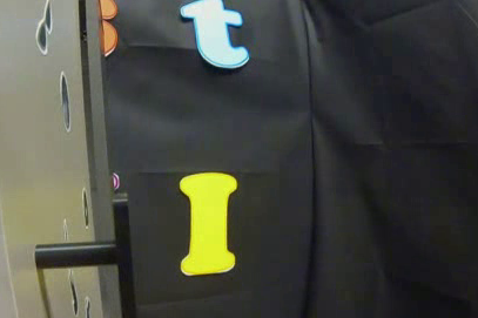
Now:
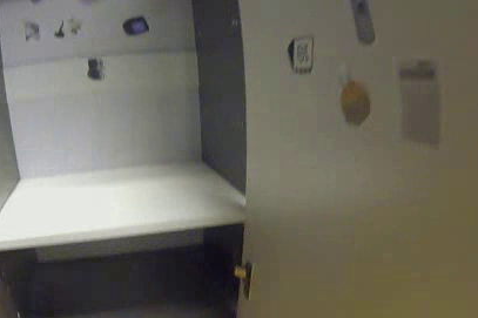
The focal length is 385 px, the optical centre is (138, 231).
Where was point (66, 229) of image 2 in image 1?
out of view
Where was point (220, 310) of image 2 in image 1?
out of view
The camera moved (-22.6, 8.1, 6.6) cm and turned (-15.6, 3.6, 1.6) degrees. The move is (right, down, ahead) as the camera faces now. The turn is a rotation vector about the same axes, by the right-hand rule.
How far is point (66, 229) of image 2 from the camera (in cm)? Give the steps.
Match in image 1: out of view, so can't triangulate
Depth ~ 47.5 cm
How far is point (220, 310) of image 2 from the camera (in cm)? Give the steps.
Match in image 1: out of view, so can't triangulate
Depth ~ 60.0 cm
